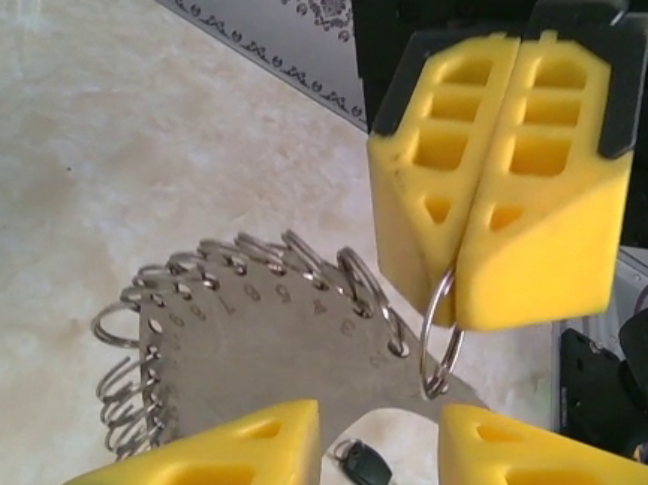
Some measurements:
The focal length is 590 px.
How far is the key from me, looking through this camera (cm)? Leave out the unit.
38.8

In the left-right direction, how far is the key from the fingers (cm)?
left 1.0

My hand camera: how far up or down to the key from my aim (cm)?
down 24.7

